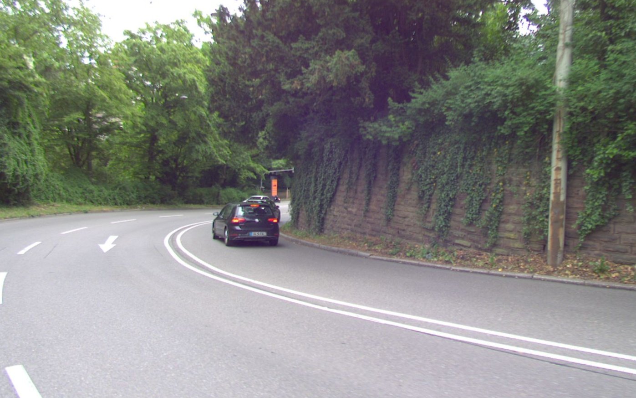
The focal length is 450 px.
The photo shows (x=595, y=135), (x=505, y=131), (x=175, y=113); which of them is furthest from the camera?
(x=175, y=113)

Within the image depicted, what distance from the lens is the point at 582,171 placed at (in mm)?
8763

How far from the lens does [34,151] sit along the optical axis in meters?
25.0

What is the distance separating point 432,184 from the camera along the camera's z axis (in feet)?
37.8

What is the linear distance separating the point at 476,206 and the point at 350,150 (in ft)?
17.2

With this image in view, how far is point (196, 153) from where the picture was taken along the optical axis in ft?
124

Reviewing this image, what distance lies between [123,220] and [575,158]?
79.1ft

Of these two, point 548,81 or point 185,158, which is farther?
point 185,158

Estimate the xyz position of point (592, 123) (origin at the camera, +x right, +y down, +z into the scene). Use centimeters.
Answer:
(536, -142, 854)

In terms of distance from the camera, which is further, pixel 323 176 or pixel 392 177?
pixel 323 176

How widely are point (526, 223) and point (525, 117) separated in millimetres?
2194

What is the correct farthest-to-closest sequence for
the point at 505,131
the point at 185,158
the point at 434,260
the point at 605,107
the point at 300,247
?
the point at 185,158 > the point at 300,247 > the point at 434,260 > the point at 505,131 > the point at 605,107

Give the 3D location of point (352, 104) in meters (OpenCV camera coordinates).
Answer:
(1.07, -2.81, 13.71)

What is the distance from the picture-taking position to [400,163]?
1262cm

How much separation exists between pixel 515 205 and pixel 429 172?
2.39 m

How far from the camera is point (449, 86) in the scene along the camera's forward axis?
10.4 metres

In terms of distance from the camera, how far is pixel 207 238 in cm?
1790

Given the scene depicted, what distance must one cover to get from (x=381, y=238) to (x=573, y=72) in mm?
6363

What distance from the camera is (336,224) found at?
15.5 metres

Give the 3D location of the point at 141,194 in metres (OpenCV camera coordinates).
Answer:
(-14.15, -0.35, 37.39)

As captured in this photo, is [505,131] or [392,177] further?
[392,177]

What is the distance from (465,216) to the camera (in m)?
10.7

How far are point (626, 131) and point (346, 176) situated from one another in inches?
340
